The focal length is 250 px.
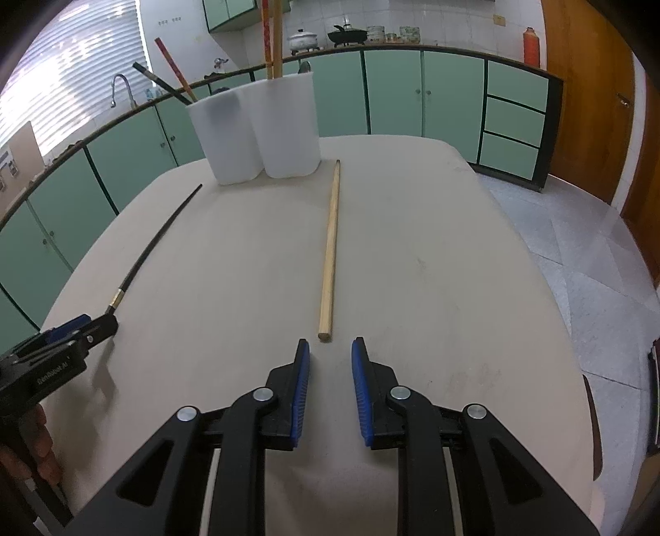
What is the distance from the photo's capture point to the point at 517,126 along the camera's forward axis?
0.920 m

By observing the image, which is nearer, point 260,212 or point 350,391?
point 350,391

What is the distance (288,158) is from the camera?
25.6 cm

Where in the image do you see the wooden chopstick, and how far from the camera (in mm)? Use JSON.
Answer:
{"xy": [330, 251], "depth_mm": 177}

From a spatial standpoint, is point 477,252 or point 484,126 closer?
point 477,252

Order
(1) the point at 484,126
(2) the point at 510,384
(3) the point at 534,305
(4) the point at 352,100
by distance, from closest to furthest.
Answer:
(2) the point at 510,384, (3) the point at 534,305, (1) the point at 484,126, (4) the point at 352,100

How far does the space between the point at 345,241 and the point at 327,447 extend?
0.445 feet

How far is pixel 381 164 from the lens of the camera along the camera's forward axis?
0.273m

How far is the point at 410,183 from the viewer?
23.5 centimetres

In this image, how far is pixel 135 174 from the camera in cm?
103.2

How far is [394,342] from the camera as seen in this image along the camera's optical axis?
0.410 ft

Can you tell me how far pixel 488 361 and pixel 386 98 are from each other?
64.23 inches

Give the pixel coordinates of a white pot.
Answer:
(303, 39)

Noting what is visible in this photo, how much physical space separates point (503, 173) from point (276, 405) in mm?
1694

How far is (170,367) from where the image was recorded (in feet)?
0.418

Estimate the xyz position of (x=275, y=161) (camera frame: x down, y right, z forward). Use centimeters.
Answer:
(-13.6, -6.2, 26.0)

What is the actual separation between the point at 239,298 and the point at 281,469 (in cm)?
10.7

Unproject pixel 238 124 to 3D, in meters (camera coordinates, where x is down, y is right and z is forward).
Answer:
(-0.175, -0.102, 0.230)

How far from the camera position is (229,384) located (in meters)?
0.118
